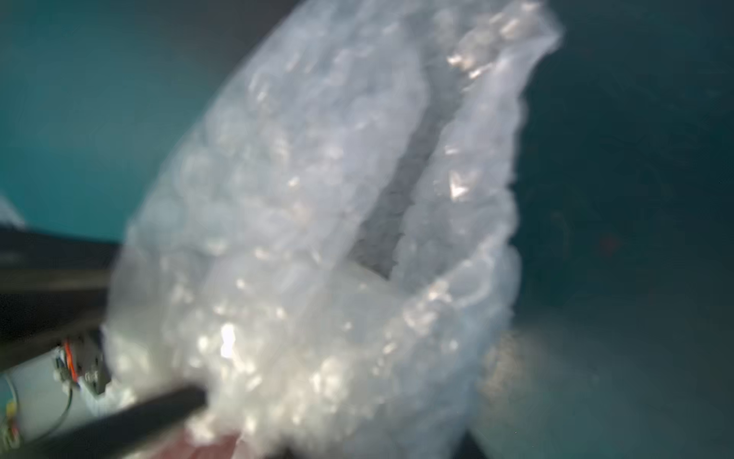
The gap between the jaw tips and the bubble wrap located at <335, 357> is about 31 mm.
